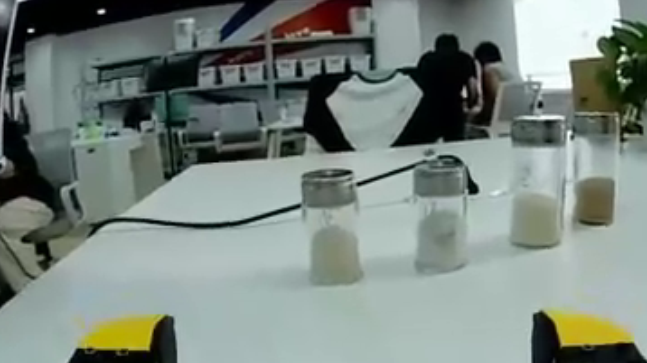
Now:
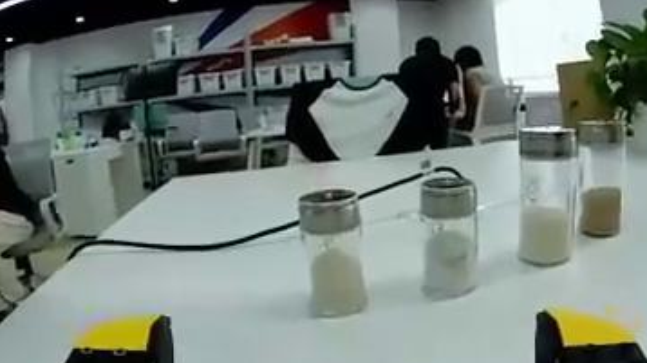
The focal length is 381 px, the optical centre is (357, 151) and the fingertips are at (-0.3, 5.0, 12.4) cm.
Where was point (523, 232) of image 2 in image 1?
[514, 216]
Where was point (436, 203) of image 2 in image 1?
[428, 182]
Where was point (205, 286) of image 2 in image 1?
[213, 261]
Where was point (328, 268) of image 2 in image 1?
[327, 242]
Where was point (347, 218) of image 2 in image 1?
[344, 194]
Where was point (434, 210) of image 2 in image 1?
[427, 189]
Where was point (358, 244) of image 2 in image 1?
[355, 220]
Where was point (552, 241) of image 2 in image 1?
[542, 225]
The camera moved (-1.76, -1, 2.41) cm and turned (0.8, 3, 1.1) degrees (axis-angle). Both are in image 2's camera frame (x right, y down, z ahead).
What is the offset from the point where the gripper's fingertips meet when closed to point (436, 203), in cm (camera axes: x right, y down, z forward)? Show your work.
In image 1: (428, 182)
Lens distortion: small
With the camera's turn undone = (428, 182) rotated by (-0.8, -3, -1.1) degrees = (408, 186)
Disparity in x = 408 - 436 = -28 px
Pixels from centre = 408 - 357 = 51 px
Depth = (focal length * move right - pixels from centre * move ahead) / disparity = (381 * (-1.76) - 51 * 2.41) / (-28) = (-670.56 - 122.91) / (-28) = -793.47 / (-28) = 28.3 cm
Right of the camera = (x - centre x) * depth / focal length = (436 - 357) * 28.3 / 381 = 5.9 cm
Down from the camera = (y - centre y) * depth / focal length = (203 - 151) * 28.3 / 381 = 3.9 cm
Offset = (right, down, depth) - fingertips = (5.9, 3.9, 28.3) - (-0.3, 5.0, 12.4) = (6.2, -1.1, 15.9) cm
Would the fingertips close on that exact spot? no
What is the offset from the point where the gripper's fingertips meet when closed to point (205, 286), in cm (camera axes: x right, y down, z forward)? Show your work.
In image 1: (213, 261)
Lens distortion: too large to triangulate
Estimated depth ~ 32.0 cm
Right of the camera ~ -14.2 cm
Down from the camera ~ 12.6 cm
Offset = (right, down, depth) - fingertips = (-14.2, 12.6, 32.0) - (-0.3, 5.0, 12.4) = (-13.9, 7.6, 19.6) cm
Would the fingertips close on that exact spot? no
